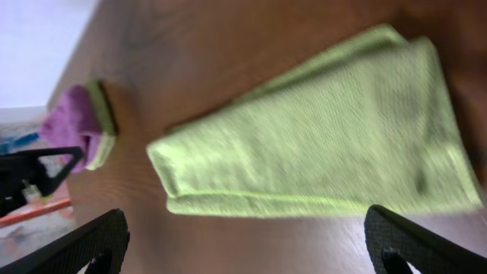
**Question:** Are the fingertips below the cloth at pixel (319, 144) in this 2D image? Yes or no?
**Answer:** Yes.

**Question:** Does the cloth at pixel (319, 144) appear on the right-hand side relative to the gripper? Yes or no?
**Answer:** Yes.

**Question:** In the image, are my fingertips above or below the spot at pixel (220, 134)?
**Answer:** The fingertips appear below the spot at pixel (220, 134) in the image.

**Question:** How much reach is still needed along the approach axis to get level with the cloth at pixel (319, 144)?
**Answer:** 78 millimetres more.

